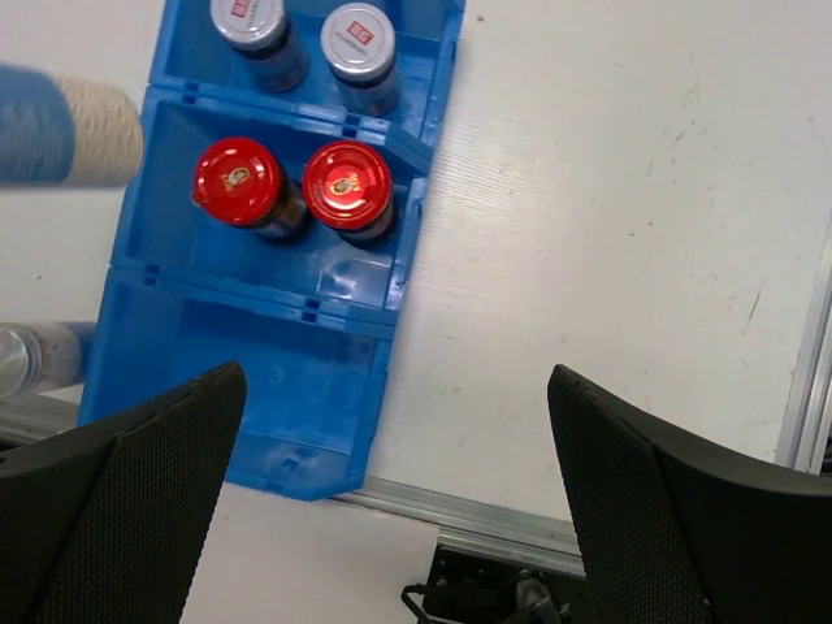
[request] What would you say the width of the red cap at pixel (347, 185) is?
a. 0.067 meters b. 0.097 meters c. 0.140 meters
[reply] a. 0.067 meters
